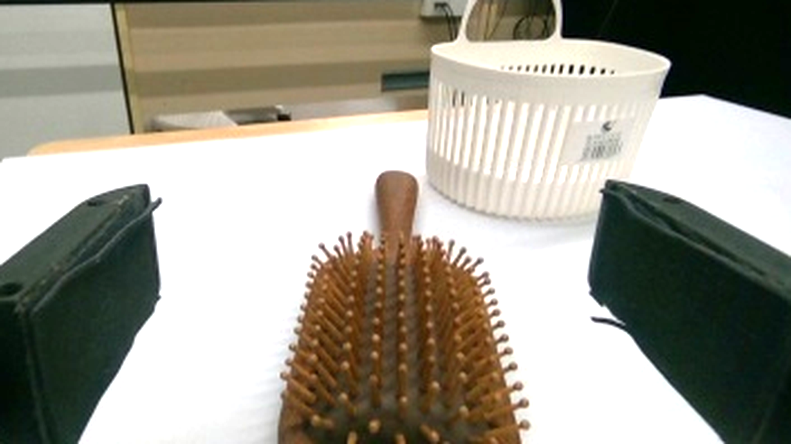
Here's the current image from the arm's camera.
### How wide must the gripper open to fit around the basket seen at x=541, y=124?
Close to 15.8 cm.

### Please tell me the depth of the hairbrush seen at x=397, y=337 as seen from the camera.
17.6 cm.

